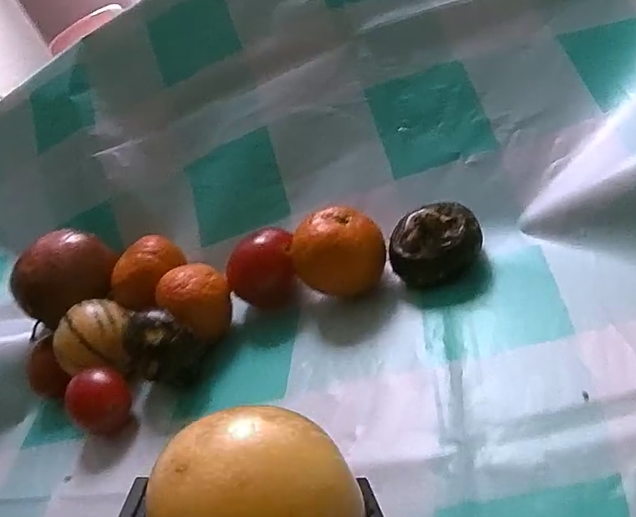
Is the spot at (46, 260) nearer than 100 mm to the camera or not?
no
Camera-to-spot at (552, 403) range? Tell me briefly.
About 145 mm from the camera.
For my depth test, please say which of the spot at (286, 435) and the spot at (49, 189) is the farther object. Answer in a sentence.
I'd go with the spot at (49, 189).
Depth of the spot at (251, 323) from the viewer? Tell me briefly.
About 246 mm from the camera.
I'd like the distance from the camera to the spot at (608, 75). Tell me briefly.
Looks like 221 mm.
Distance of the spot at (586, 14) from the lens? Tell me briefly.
Depth: 234 mm.
